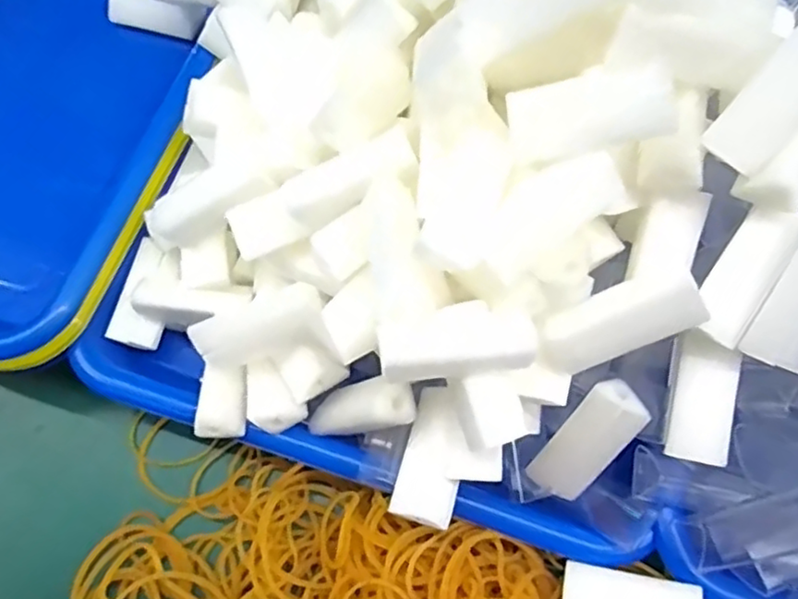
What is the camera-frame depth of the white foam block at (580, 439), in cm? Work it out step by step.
Opposite edges: (633, 391), (541, 489)
Actual size parallel to the image plane ≈ 4.6 cm
Size in the image = √((633 − 541)² + (489 − 391)²) = 134 px
Focal length ≈ 650 px
Distance = focal length × actual size / size in the image = 650 × 4.6 / 134 = 22.3 cm
